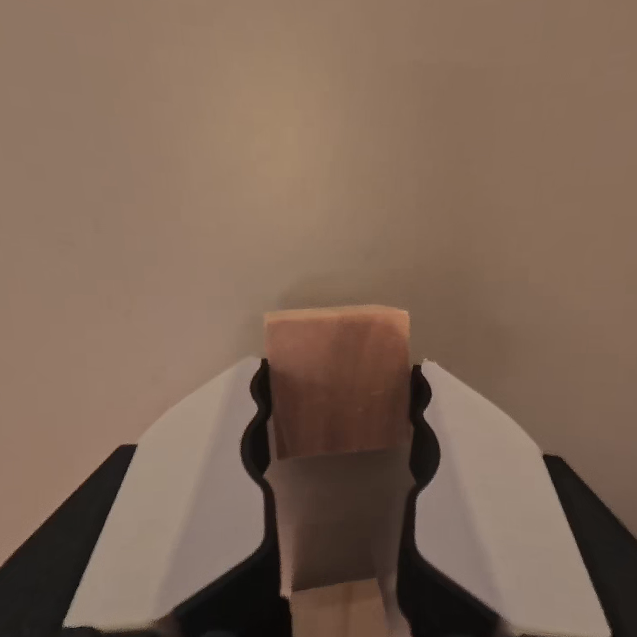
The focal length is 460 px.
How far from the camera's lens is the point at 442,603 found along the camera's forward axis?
6.1 centimetres

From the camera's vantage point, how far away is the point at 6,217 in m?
0.169

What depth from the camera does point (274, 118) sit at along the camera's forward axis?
0.169m

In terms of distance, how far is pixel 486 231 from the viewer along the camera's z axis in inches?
6.80

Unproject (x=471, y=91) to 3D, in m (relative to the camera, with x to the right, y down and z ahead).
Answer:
(0.053, -0.074, 0.169)

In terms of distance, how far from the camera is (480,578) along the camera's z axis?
0.199 feet

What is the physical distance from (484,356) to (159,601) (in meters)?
0.149

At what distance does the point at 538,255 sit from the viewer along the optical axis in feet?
0.570

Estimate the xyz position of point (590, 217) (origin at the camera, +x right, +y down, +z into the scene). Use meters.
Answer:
(0.101, -0.035, 0.173)

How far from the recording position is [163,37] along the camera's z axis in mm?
166

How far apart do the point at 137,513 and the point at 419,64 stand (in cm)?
16.1

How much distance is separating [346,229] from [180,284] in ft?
0.205

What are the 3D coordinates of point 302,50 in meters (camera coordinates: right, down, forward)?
(-0.004, -0.083, 0.167)

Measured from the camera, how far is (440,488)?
7.8 centimetres

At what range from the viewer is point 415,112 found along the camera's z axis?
6.65 inches
